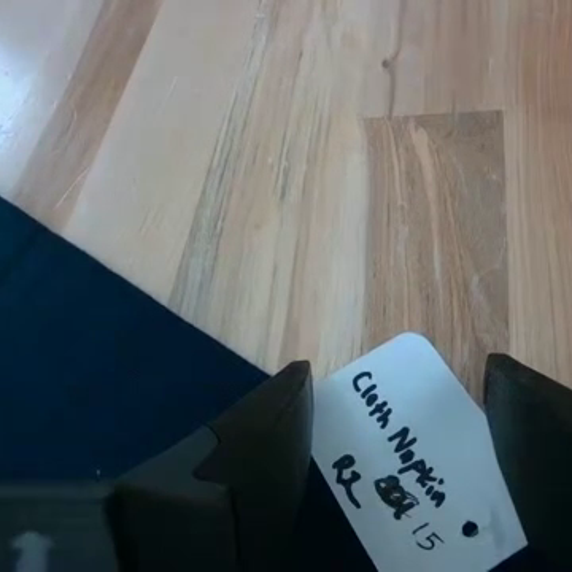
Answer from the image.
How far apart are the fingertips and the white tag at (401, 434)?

About 11 mm.

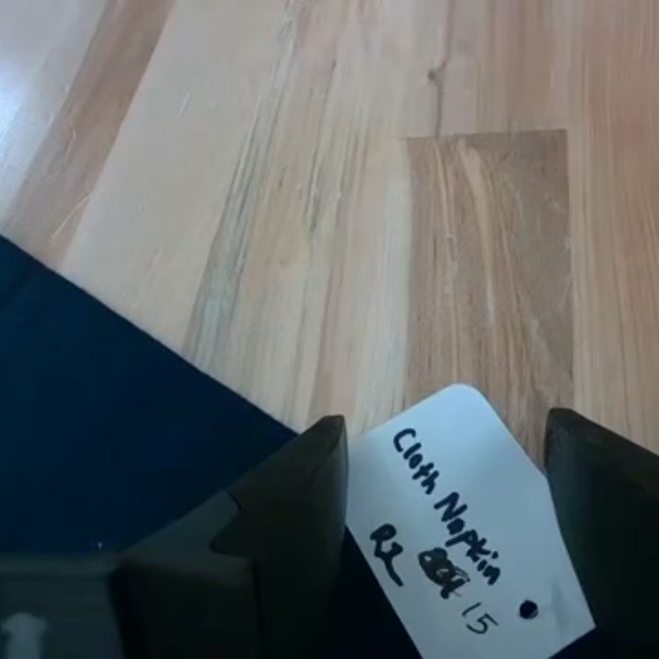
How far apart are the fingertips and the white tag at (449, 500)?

About 11 mm.

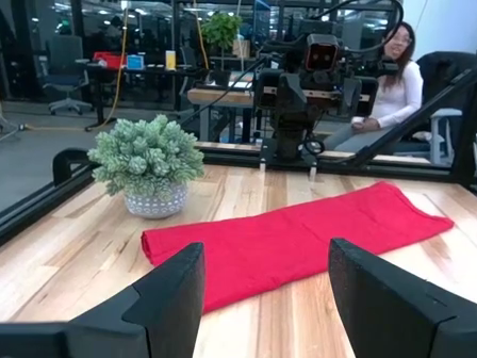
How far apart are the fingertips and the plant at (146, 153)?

About 368 mm.

